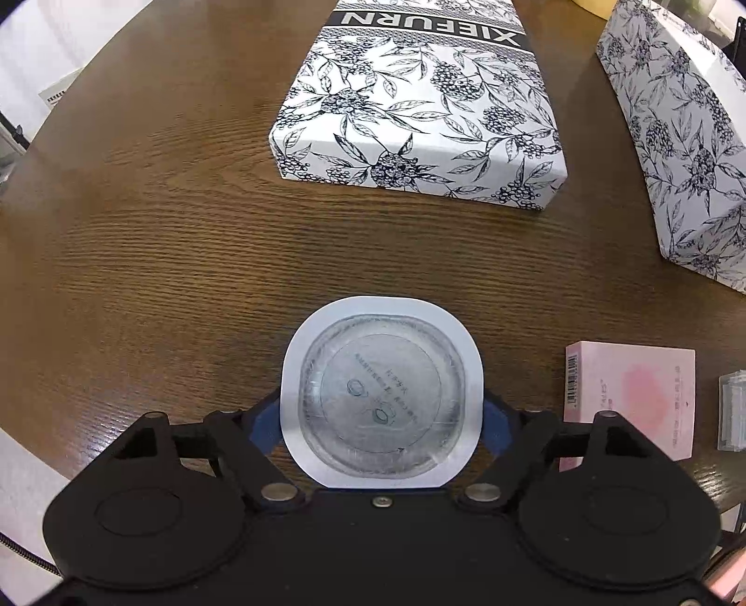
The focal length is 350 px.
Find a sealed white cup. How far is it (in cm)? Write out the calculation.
Position in the image: (381, 396)
Opposite edges: (280, 391), (483, 395)
Span in pixels = sqrt((483 - 280)^2 + (395 - 391)^2) = 203 px
Physical span ≈ 7.5 cm
Distance from the camera = focal length * physical span / span in pixels = 350 * 7.5 / 203 = 12.9 cm
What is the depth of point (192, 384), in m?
0.156
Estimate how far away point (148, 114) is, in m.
0.214
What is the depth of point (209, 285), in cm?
17.0
